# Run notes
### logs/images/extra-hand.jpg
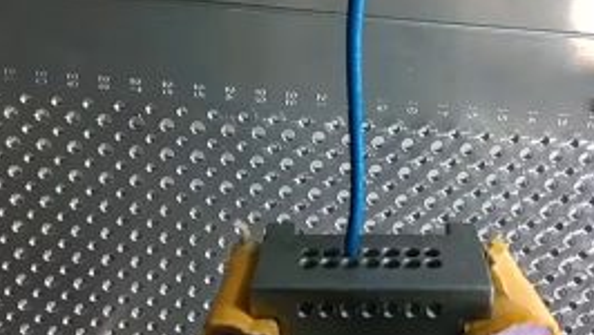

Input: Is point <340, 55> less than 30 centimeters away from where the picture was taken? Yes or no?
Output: no
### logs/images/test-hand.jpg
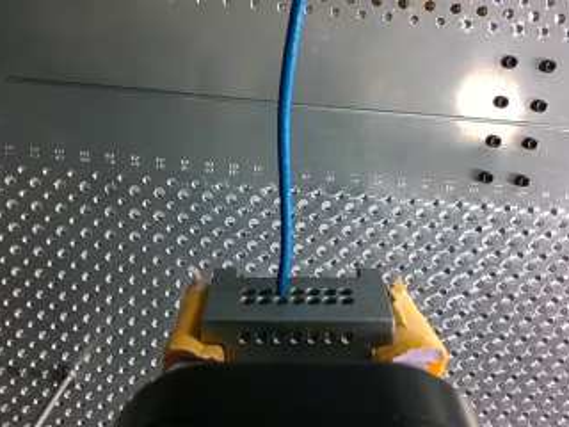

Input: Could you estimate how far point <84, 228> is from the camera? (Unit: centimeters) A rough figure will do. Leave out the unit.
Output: 45
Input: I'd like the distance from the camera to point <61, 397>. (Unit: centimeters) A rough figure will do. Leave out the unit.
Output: 50
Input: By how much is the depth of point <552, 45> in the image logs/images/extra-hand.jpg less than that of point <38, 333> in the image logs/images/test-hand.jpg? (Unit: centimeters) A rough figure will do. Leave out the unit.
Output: 6
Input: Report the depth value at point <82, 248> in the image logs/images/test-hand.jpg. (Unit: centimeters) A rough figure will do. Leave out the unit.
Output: 46
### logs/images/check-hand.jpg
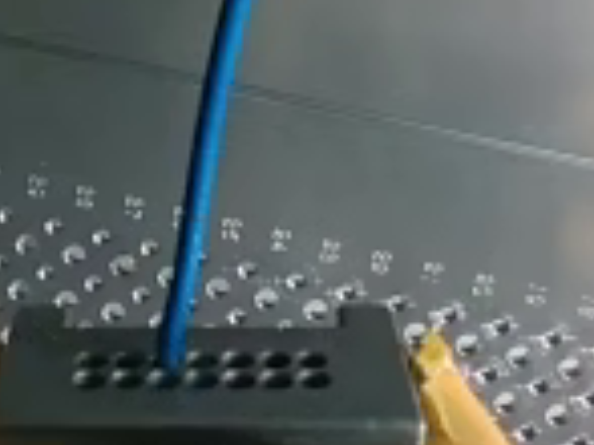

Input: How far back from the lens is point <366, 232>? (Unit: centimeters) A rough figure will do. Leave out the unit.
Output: 48
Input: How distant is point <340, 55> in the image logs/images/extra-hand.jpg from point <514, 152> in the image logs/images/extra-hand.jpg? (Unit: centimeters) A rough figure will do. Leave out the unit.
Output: 13
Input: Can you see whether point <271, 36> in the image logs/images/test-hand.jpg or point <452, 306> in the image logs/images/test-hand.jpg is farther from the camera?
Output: point <452, 306> in the image logs/images/test-hand.jpg
